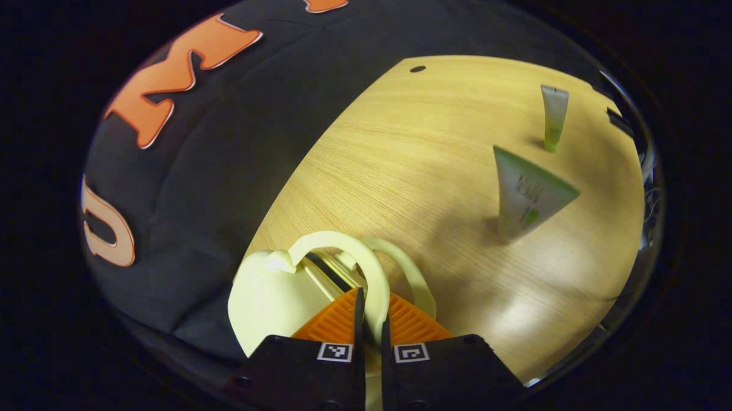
Query: Work out how far pixel (352, 252) is from the camera's viewpoint.
Result: Approx. 13.6 centimetres.
Query: Find the distance between pixel (371, 315) and the camera.
Result: Approx. 9.8 centimetres.
Query: In this image, is pixel (363, 249) over 5.5 centimetres away from the camera? Yes or no?
Result: Yes.
Query: Between pixel (358, 252) and pixel (371, 315), what's the distance?
Result: Approx. 5.1 centimetres.
